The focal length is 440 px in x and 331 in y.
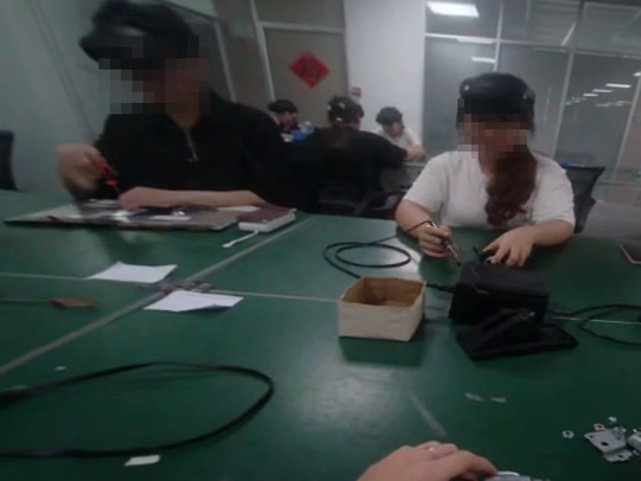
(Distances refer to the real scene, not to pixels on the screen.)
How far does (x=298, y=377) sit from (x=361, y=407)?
0.099 m

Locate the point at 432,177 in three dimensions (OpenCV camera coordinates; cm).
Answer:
(29.4, -23.2, 123.5)

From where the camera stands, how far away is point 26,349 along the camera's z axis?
62.7cm

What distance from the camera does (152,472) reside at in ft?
1.272

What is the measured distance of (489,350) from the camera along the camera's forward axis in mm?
508

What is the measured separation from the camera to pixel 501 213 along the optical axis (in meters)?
1.091

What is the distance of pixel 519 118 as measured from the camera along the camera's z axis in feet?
3.551

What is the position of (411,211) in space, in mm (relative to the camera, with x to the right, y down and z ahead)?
(221, -102, 1145)

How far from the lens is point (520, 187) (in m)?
1.092

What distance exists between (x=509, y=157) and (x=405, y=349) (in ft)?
2.608

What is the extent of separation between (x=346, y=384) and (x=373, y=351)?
0.283ft

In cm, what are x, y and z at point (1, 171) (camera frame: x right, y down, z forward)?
(-107.8, -29.4, 229.4)

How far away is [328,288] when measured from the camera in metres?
0.821

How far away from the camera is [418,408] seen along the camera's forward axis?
0.425 m

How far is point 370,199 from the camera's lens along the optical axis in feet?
9.635

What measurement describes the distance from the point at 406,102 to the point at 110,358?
203.80 inches

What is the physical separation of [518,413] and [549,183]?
0.896 m

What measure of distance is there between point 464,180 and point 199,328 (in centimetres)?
82.3
